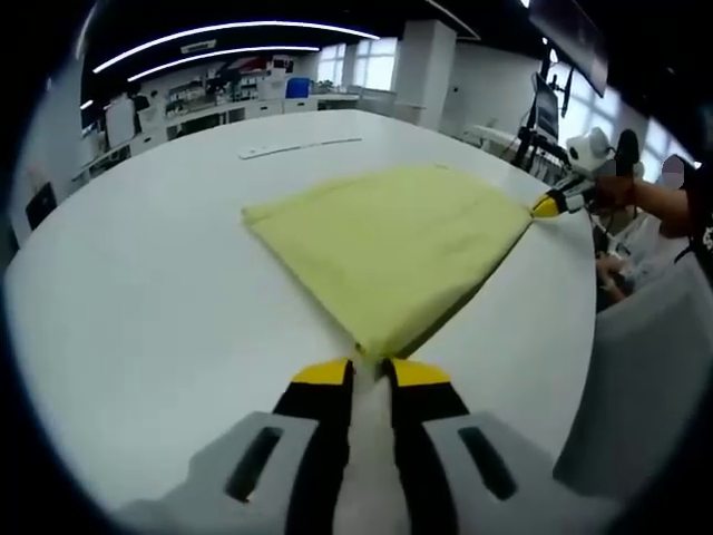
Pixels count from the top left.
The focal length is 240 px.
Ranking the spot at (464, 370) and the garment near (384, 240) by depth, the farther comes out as the garment near (384, 240).
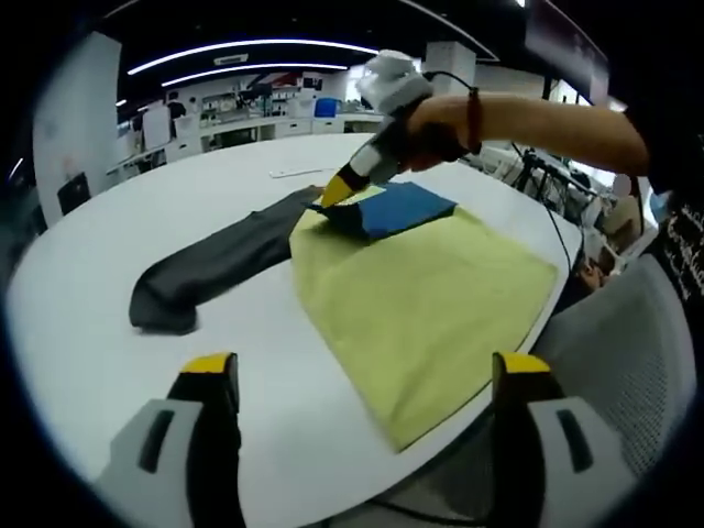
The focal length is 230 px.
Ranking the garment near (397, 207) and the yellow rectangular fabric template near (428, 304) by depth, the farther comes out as the garment.
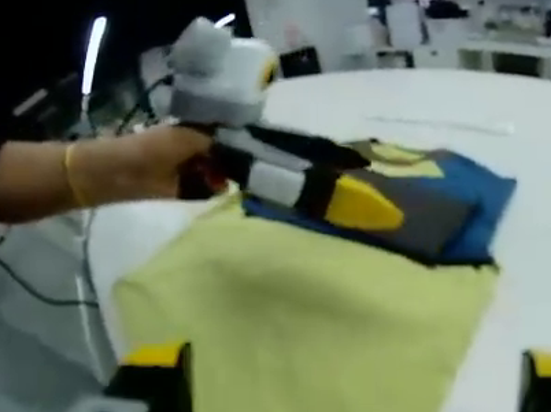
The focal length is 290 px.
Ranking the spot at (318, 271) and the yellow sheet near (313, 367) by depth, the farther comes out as the spot at (318, 271).
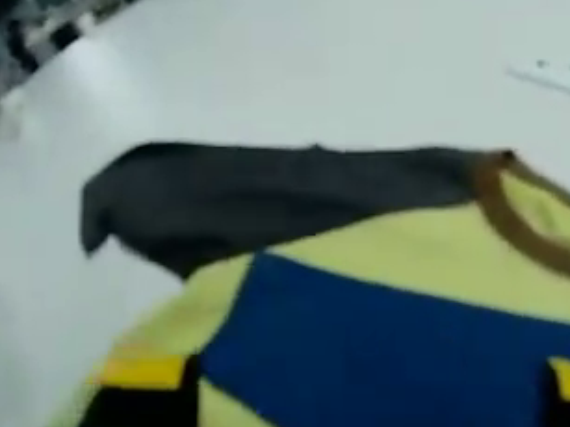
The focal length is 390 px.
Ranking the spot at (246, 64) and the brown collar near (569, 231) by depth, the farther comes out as the spot at (246, 64).
